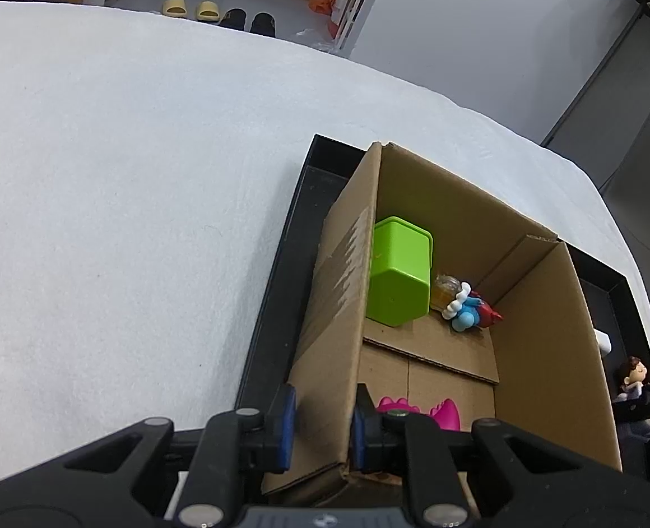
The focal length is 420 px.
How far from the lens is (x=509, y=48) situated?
4.399ft

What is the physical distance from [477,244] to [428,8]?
1378 mm

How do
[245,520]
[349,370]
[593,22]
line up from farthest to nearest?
[593,22]
[349,370]
[245,520]

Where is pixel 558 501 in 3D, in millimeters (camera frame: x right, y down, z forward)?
(39, 39, 53)

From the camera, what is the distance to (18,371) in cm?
18.2

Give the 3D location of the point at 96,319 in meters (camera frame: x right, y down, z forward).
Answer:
(-0.136, 0.031, 0.221)

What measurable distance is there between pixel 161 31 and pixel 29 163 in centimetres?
33.3

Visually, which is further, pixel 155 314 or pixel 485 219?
pixel 485 219

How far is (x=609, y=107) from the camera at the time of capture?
1239 millimetres

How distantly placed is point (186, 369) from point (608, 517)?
216mm

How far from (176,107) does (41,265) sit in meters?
0.223

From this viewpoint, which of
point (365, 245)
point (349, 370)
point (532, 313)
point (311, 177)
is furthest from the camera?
point (311, 177)

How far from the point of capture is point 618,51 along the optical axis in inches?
47.40

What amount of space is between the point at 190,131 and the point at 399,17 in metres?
1.300

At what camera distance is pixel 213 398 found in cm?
21.6

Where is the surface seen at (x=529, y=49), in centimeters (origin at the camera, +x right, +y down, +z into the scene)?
(78.6, -84.6, 132.5)

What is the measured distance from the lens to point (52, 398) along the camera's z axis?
0.182 meters

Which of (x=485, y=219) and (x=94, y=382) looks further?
(x=485, y=219)

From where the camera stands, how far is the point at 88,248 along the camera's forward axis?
0.818 ft

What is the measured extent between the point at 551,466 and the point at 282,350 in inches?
7.53

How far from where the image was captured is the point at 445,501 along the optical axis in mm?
59

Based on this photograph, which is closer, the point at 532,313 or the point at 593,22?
the point at 532,313

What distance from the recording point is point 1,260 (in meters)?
0.218
